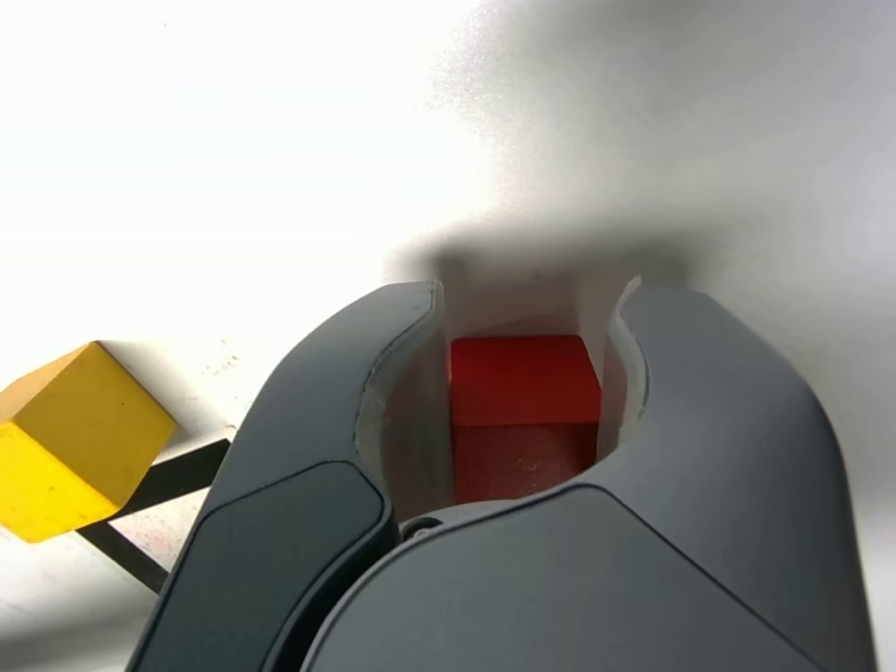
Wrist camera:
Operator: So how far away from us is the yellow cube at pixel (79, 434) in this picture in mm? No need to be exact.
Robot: 159 millimeters.
